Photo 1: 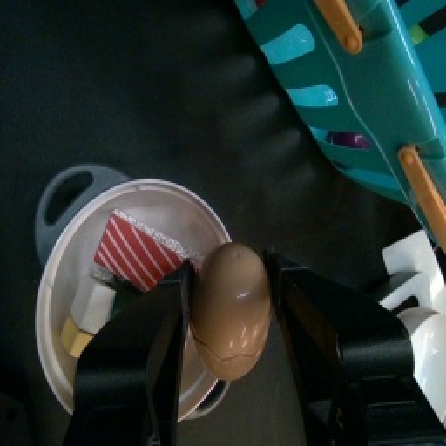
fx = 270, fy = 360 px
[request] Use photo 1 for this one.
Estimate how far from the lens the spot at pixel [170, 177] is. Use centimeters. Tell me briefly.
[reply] Approximately 21.6 cm.
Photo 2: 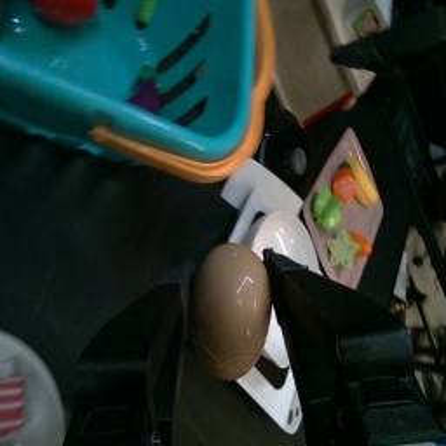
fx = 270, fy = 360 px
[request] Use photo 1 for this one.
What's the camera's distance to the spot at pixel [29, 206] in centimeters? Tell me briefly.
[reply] Roughly 17.8 cm.
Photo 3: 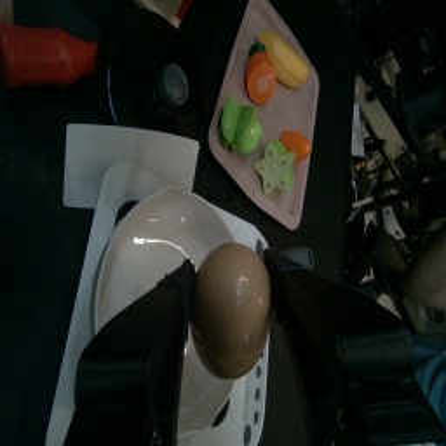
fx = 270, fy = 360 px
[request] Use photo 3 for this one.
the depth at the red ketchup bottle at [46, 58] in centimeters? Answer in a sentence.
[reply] Its depth is about 20.0 cm.
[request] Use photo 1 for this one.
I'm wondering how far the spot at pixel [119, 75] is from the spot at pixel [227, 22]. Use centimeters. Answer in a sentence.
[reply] That's roughly 9.5 cm.
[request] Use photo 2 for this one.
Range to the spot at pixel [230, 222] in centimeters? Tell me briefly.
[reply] Roughly 33.3 cm from the viewpoint.
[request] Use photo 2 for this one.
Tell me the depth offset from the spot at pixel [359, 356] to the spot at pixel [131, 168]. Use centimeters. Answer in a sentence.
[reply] The spot at pixel [131, 168] is farther by 20.3 cm.
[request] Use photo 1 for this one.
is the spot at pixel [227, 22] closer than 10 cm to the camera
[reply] no
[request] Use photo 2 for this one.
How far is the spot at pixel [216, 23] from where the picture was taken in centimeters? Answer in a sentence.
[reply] I'd say 22.7 cm.
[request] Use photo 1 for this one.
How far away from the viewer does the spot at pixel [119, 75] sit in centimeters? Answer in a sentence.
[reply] The camera is 19.5 cm from the spot at pixel [119, 75].
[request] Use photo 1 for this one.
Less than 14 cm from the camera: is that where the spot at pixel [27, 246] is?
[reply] no
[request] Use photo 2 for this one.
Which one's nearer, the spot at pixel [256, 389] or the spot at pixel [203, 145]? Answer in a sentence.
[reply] It's the spot at pixel [203, 145].
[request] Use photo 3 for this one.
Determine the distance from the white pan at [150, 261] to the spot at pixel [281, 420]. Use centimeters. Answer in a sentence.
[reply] I'd say 22.2 cm.
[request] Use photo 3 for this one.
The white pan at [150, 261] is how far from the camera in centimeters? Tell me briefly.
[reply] 19.9 cm, roughly.
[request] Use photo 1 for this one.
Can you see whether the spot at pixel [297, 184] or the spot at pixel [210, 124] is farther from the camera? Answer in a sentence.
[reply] My answer is the spot at pixel [297, 184].
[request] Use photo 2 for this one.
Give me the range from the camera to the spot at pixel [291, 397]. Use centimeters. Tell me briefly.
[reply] Roughly 30.8 cm from the viewpoint.
